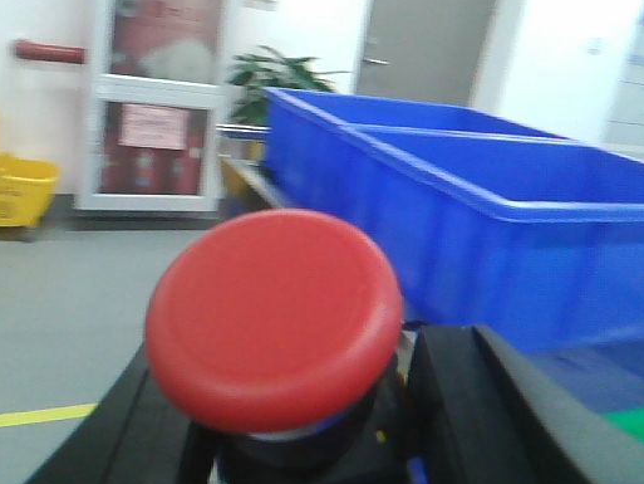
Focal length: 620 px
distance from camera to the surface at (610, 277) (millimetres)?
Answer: Around 662 mm
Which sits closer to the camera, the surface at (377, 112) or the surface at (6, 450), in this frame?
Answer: The surface at (377, 112)
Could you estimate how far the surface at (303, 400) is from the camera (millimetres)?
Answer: Around 85 mm
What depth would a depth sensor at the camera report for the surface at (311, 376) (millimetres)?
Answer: Around 86 mm
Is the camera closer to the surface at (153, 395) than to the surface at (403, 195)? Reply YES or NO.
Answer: YES
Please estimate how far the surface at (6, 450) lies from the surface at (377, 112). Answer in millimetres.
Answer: Around 1284 mm
